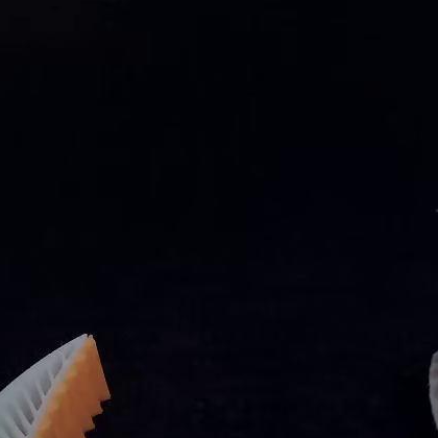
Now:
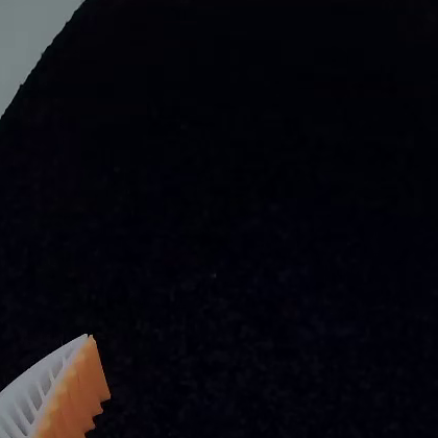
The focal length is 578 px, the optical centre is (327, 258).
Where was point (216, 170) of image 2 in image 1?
[59, 186]
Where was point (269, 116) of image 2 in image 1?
[114, 116]
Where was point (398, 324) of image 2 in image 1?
[251, 325]
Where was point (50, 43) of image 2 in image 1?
out of view
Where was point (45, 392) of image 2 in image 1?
on the gripper
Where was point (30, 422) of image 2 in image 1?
on the gripper
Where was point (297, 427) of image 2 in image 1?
out of view
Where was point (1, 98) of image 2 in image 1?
out of view
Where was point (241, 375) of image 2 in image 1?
hidden
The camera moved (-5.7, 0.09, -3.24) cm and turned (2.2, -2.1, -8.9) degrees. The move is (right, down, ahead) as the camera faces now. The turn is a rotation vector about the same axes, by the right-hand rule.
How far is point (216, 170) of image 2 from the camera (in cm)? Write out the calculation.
In image 1: (59, 186)
Lens distortion: too large to triangulate
Estimated depth: about 28.4 cm
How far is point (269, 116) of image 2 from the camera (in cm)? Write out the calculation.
In image 1: (114, 116)
Lens distortion: too large to triangulate
Estimated depth: about 31.4 cm
